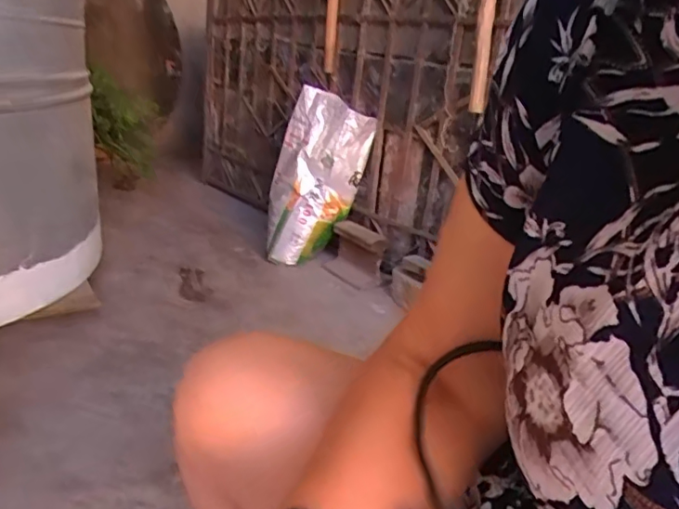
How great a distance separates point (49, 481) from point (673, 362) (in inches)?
36.92

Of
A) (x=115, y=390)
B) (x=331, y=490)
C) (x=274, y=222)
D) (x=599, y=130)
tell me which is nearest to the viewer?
(x=599, y=130)

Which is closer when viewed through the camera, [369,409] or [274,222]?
[369,409]

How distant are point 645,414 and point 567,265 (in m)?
0.059

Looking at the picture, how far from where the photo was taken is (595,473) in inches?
7.08

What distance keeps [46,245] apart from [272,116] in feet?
2.935

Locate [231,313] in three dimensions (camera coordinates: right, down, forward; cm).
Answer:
(-28.9, 15.8, 151.6)

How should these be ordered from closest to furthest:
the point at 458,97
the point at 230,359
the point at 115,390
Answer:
the point at 230,359
the point at 115,390
the point at 458,97

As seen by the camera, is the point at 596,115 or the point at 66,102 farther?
the point at 66,102

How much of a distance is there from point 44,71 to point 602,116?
1.133m

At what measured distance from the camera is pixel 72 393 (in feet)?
3.564

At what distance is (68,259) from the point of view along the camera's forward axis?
4.132ft

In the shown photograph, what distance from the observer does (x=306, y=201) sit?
168.8cm

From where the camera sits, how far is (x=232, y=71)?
6.970 ft

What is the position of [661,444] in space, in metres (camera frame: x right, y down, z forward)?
(0.095, 0.056, 0.166)

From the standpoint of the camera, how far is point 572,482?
18.9 centimetres

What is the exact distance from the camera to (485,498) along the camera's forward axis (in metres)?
0.369

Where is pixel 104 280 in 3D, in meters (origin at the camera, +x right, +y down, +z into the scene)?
(-0.601, 0.065, 1.445)

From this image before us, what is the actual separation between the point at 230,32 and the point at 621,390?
1956 mm

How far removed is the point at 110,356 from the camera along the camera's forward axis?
1.222 metres

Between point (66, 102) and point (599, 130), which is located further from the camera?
point (66, 102)

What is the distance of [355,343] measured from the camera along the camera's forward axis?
145.9 cm

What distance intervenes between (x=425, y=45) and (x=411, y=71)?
73mm
